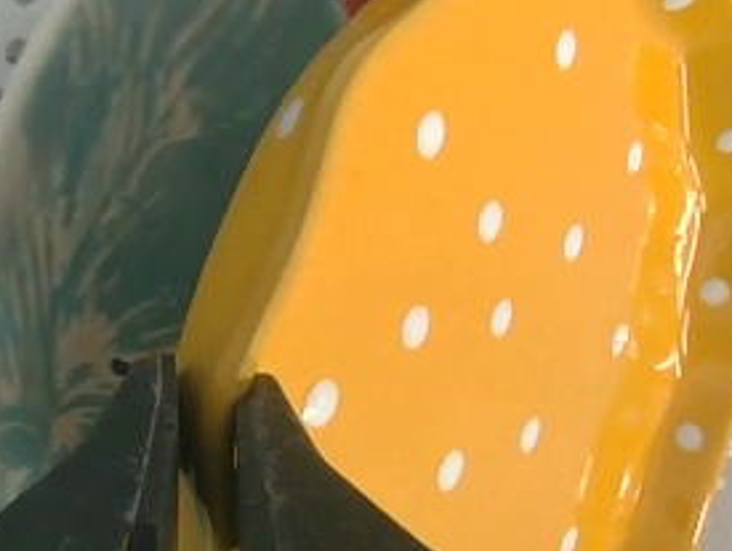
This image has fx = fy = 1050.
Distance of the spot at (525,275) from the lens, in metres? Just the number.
0.210

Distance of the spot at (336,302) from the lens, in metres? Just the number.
0.167

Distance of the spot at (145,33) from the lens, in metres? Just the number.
0.187

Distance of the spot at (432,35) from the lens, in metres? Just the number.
0.168

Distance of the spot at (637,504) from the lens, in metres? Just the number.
0.269

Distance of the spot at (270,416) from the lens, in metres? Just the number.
0.121

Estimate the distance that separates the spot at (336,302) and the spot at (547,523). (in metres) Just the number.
0.103

